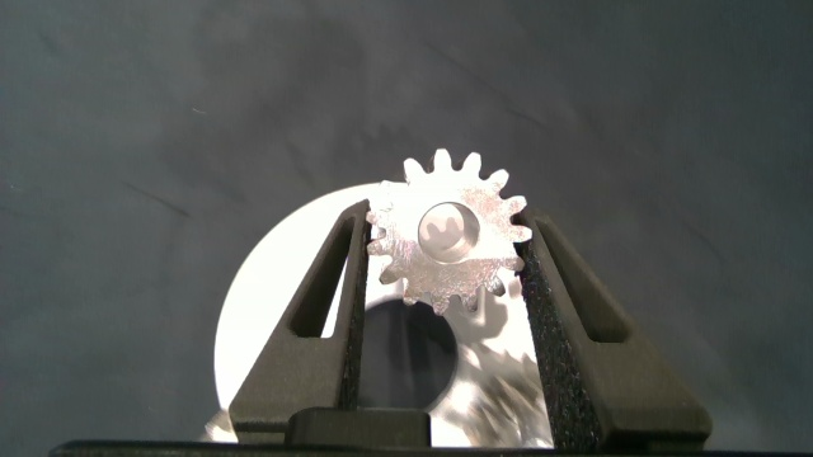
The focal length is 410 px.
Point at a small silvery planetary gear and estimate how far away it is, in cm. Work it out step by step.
Location: (413, 207)
Edge pixels: (439, 150), (456, 299)
Apparent size = √((456 - 439)² + (299 - 150)²) = 150 px
Physical size ≈ 3.8 cm
Depth = focal length · physical size / apparent size = 410 · 3.8 / 150 = 10.4 cm
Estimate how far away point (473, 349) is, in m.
0.162
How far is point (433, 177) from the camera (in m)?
0.106
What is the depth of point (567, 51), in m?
0.175
